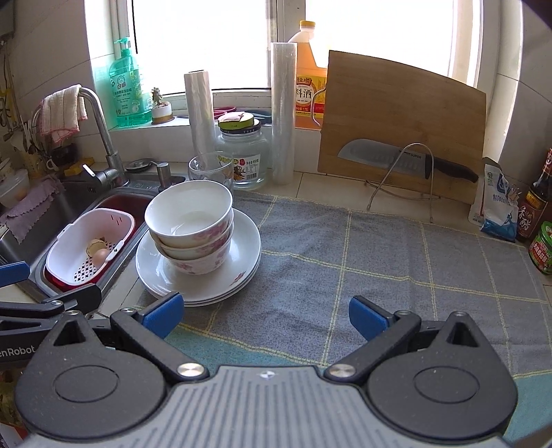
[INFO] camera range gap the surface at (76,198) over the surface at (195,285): 0.377 metres
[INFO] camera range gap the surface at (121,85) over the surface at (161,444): 0.521 metres
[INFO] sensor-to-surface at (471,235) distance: 0.417 metres
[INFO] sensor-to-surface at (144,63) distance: 0.564 metres
